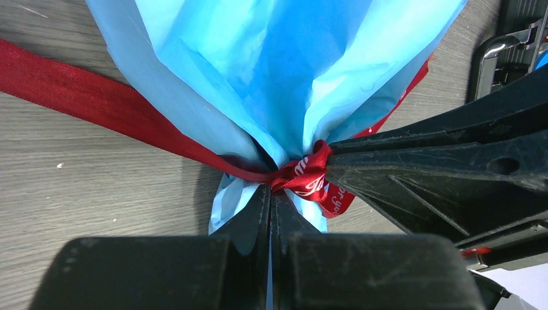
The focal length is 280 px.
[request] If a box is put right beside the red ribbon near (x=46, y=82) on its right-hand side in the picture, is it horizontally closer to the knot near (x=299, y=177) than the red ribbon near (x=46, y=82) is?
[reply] Yes
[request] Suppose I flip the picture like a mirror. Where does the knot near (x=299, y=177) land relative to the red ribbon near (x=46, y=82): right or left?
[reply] Left
